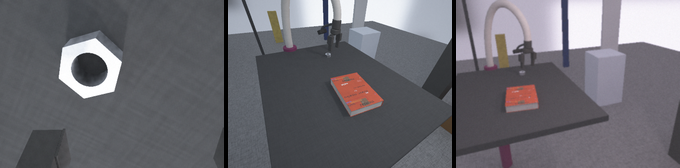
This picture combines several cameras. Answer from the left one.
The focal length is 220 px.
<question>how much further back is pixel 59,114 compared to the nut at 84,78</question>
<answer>2.5 centimeters</answer>
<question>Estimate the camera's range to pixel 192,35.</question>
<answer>12.6 centimeters</answer>
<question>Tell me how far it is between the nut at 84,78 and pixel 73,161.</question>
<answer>8.1 centimeters</answer>
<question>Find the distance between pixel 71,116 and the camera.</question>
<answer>15.9 centimeters</answer>
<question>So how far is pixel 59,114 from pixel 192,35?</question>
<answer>10.2 centimeters</answer>
